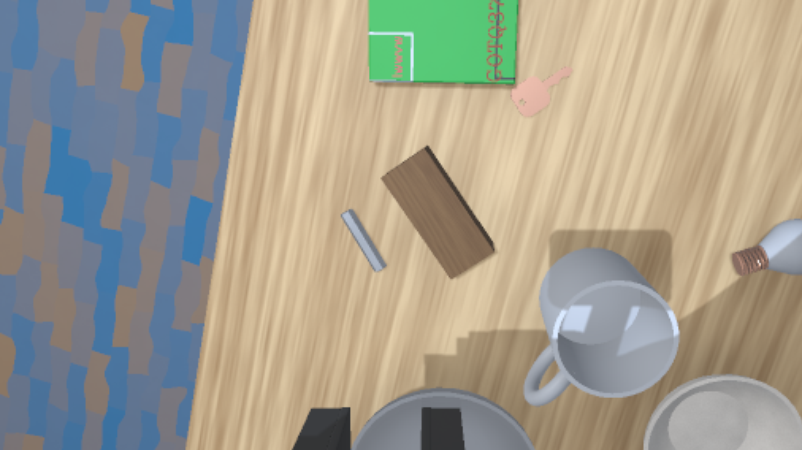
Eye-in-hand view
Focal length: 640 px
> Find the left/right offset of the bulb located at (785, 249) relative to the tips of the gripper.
234 mm right
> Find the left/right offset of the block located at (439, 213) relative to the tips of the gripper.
16 mm right
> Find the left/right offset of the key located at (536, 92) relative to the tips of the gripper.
79 mm right
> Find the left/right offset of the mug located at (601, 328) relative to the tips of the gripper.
130 mm right
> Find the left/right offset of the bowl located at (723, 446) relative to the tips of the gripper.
224 mm right
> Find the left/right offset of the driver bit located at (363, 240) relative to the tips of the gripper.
36 mm left
